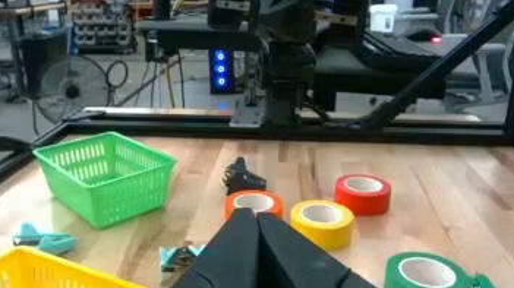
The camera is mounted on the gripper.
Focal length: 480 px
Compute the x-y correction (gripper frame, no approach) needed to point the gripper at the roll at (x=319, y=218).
99mm right / 177mm down
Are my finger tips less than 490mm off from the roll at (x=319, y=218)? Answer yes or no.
yes
